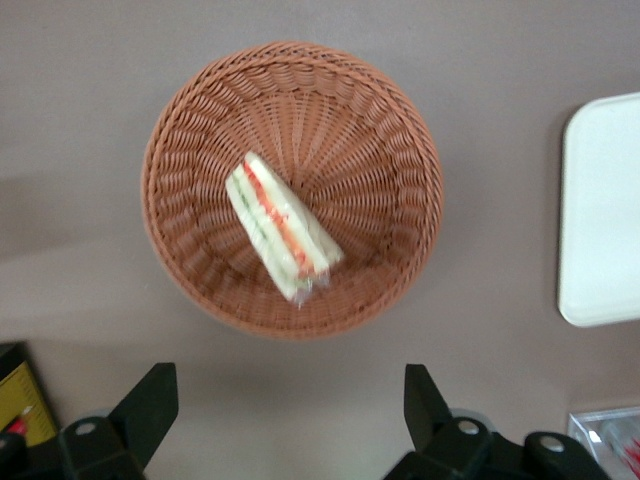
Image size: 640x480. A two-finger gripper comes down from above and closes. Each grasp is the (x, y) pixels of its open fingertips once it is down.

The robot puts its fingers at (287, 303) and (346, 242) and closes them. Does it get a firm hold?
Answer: Yes

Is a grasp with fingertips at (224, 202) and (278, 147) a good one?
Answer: No

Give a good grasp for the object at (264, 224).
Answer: [[250, 274], [332, 224]]

